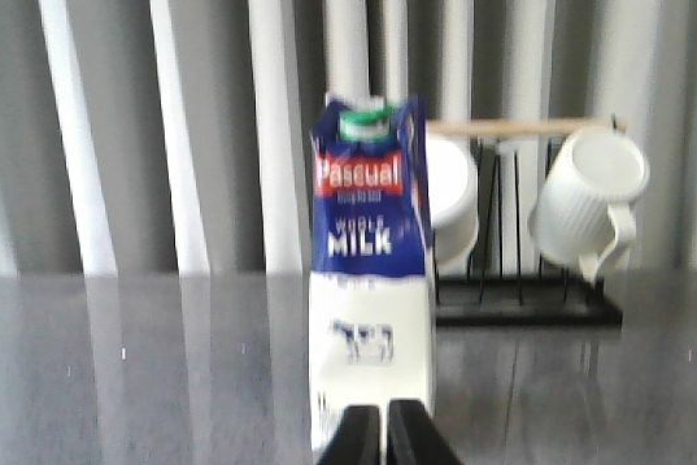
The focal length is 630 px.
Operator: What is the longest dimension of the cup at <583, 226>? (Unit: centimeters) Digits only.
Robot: 12.3
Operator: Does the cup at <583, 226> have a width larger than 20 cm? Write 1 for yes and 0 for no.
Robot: 0
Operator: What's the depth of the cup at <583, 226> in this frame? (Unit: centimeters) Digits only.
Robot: 54.7
